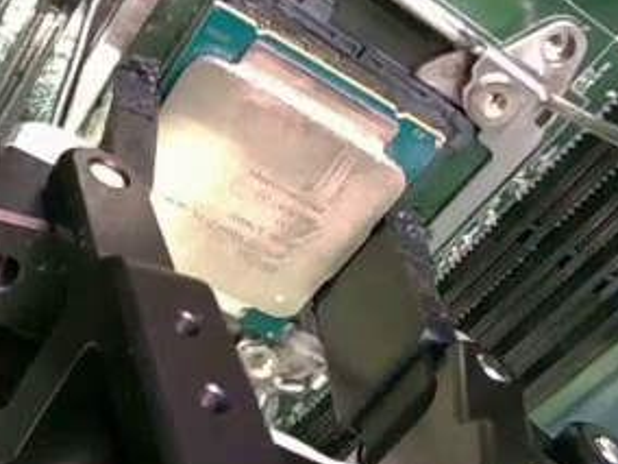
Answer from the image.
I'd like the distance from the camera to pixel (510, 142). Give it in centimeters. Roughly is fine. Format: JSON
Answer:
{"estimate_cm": 16}
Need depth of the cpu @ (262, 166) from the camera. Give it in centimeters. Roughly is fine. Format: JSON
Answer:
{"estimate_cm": 14}
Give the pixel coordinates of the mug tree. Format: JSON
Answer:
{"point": null}
